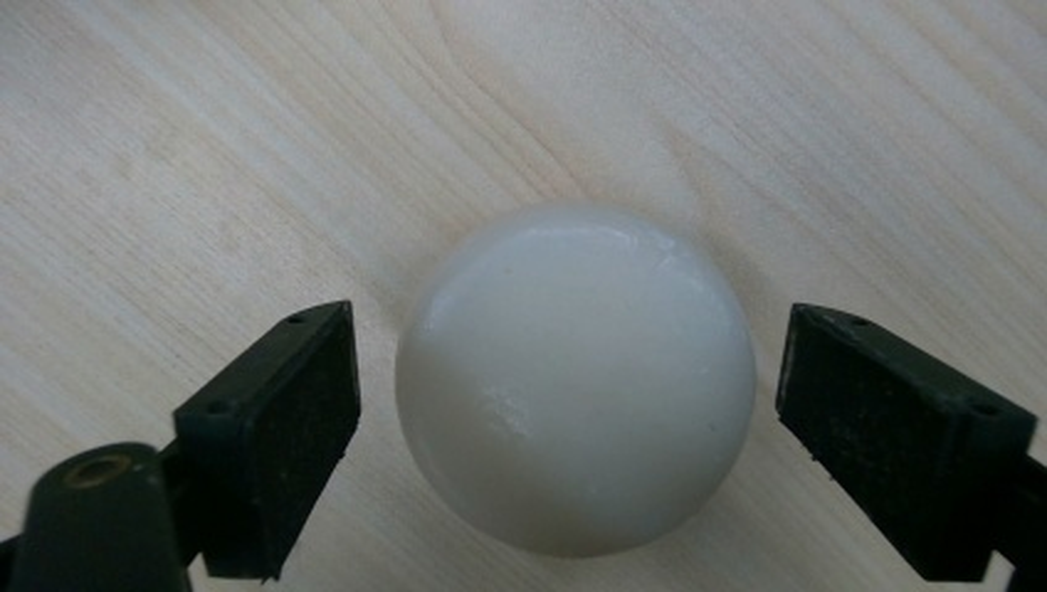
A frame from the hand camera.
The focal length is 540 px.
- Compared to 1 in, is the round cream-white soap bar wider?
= Yes
